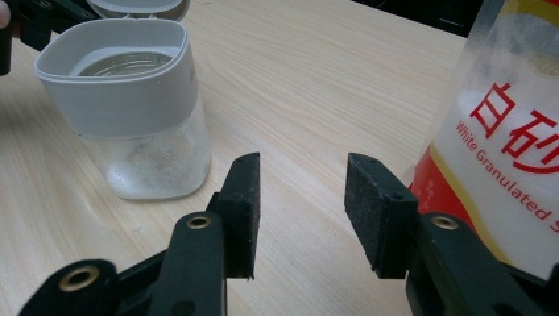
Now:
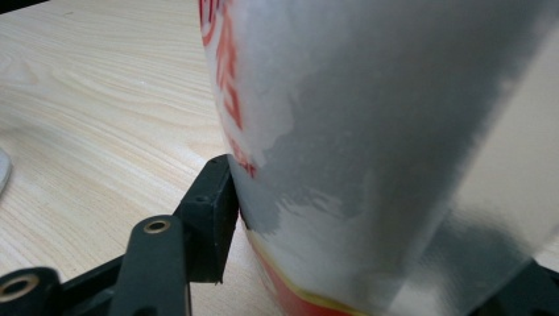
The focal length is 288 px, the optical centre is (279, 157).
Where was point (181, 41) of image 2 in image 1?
[313, 55]
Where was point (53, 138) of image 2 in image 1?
[230, 129]
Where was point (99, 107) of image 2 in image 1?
[259, 107]
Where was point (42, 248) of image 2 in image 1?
hidden
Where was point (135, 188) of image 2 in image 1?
[306, 188]
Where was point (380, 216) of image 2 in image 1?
out of view
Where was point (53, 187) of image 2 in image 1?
hidden
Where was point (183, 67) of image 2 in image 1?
[321, 84]
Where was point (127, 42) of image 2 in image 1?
[266, 46]
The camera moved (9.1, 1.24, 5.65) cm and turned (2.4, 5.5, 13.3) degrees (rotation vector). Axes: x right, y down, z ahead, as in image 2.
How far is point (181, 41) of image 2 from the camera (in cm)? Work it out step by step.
In image 1: (313, 55)
Lens distortion: small
With the camera's turn undone = (313, 55) rotated by (-2.4, -5.5, -13.3) degrees = (263, 67)
Disparity in x = 263 − 181 = 82 px
Pixels from centre = 263 − 279 = -16 px
Depth = (focal length × move right − pixels from centre × move ahead) ÷ disparity = (288 × 9.1 − (-16) × 5.65) ÷ 82 = (2620.8 − (-90.4)) ÷ 82 = 2711.2 ÷ 82 = 33.1 cm
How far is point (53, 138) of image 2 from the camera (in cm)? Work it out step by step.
In image 1: (230, 129)
Lens distortion: small
With the camera's turn undone = (230, 129) rotated by (-2.4, -5.5, -13.3) degrees = (198, 156)
Disparity in x = 198 − 53 = 145 px
Pixels from centre = 198 − 279 = -81 px
Depth = (focal length × move right − pixels from centre × move ahead) ÷ disparity = (288 × 9.1 − (-81) × 5.65) ÷ 145 = (2620.8 − (-457.65)) ÷ 145 = 3078.45 ÷ 145 = 21.2 cm
